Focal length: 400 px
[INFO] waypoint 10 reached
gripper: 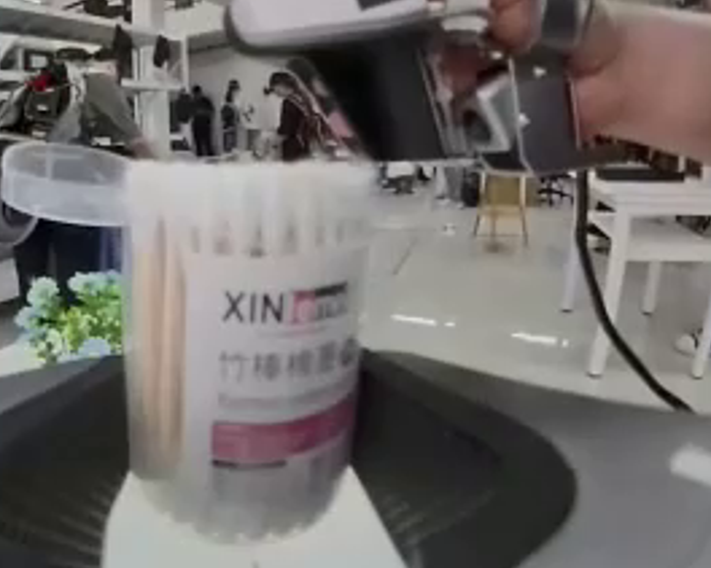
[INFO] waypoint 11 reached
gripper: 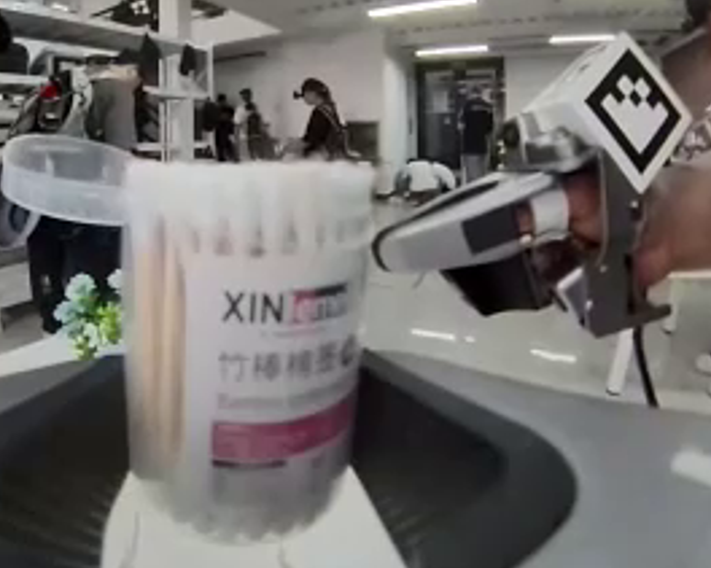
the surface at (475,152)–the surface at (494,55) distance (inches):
75.1
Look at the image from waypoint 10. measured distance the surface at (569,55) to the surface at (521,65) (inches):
1.0
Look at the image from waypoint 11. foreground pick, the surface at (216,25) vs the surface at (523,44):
surface at (216,25)
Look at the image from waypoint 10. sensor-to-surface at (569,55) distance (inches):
6.4
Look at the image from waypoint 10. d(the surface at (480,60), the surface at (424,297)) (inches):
100.9
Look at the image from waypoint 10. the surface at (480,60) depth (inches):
7.2
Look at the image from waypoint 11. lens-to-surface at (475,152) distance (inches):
191.6
